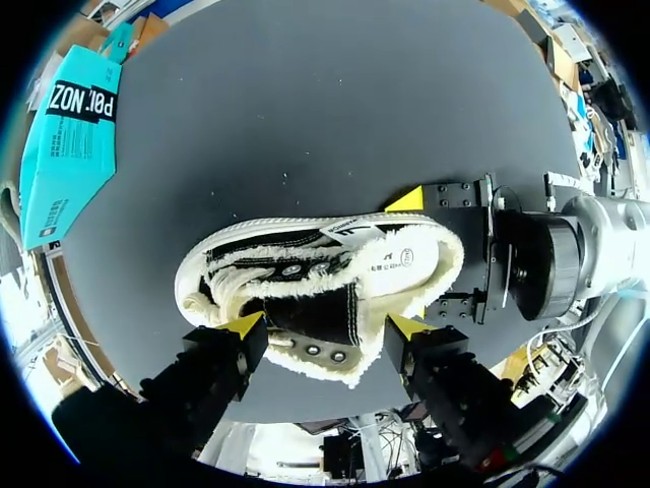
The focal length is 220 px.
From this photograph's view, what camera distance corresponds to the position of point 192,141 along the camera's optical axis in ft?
0.577

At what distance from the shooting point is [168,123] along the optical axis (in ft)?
0.556

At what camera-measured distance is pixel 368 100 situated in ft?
0.562

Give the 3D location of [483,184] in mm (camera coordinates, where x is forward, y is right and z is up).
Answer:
(135, 125, 43)

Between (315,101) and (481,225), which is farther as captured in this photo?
(481,225)

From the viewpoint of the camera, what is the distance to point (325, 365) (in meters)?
0.114

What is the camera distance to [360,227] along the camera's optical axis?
0.478 feet

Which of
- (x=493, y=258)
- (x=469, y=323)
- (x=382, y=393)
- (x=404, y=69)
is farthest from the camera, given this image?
(x=382, y=393)

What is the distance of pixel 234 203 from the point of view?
7.47 inches

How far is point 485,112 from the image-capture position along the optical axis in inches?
6.68

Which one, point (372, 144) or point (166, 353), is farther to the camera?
point (166, 353)

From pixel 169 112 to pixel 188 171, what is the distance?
0.292 feet

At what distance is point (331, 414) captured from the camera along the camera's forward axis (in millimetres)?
254

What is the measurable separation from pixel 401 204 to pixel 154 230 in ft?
0.879

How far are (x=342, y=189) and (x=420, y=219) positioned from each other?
0.074 metres

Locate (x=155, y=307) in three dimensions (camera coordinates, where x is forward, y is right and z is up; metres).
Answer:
(0.215, -0.237, -0.096)

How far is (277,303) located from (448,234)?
134 mm

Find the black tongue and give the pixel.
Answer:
(310, 306)
